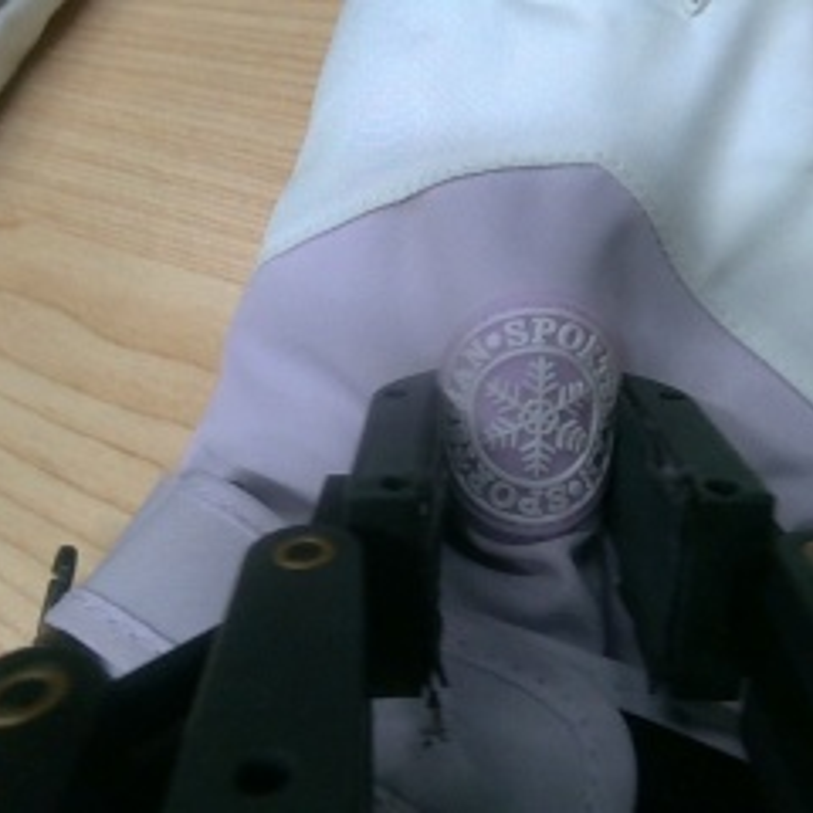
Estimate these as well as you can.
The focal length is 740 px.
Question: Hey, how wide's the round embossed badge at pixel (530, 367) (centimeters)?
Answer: approximately 1.9 cm

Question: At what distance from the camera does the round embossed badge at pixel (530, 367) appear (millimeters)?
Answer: approximately 83 mm

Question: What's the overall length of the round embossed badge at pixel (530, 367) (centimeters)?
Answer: approximately 2.7 cm

